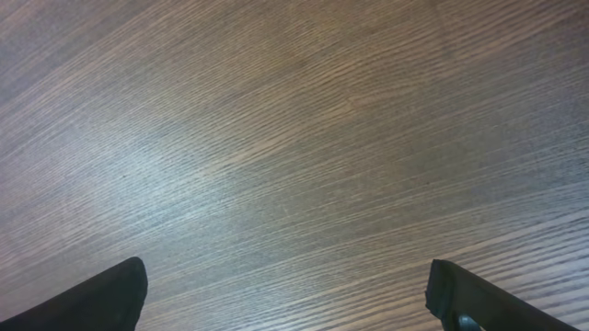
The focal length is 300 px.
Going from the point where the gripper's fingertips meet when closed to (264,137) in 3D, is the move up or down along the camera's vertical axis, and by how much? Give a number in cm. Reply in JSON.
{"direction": "up", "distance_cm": 5.6}

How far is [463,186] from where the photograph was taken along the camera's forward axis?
0.686 ft

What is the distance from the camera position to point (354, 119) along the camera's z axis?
0.22 meters

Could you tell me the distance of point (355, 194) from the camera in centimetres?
22.5

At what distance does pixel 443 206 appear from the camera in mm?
213

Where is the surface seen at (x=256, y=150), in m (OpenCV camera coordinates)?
(-0.028, -0.011, 0.237)

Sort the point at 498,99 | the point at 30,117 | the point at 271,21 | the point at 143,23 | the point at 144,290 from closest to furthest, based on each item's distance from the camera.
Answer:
1. the point at 144,290
2. the point at 498,99
3. the point at 271,21
4. the point at 143,23
5. the point at 30,117

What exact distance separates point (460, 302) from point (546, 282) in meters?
0.19

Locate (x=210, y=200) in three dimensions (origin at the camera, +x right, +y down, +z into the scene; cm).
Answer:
(-6.8, 3.0, 25.0)

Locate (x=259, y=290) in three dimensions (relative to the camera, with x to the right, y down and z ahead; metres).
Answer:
(-0.026, 0.105, 0.248)

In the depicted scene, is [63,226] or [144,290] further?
[63,226]

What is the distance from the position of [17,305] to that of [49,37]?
0.27 metres

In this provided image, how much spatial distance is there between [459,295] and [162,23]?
0.27m

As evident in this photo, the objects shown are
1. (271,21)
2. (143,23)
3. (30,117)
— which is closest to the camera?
(271,21)

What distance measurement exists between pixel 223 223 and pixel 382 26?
7.68 inches

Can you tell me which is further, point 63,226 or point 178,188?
point 63,226

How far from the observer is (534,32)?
19.2 centimetres

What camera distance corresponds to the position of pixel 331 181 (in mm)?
228

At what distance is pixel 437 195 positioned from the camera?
21.3cm

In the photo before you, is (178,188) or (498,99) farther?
(178,188)

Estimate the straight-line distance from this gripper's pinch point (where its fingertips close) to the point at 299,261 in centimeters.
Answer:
15.1

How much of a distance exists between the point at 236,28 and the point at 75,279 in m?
0.28

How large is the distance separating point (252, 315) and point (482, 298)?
220 millimetres

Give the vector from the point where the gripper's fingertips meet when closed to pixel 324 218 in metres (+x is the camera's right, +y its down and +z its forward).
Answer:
(0.026, 0.007, 0.137)

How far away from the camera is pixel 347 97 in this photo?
21.9 cm

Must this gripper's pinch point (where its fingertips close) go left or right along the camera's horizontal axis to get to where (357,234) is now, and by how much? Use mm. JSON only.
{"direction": "right", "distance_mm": 50}

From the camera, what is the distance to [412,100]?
0.691ft
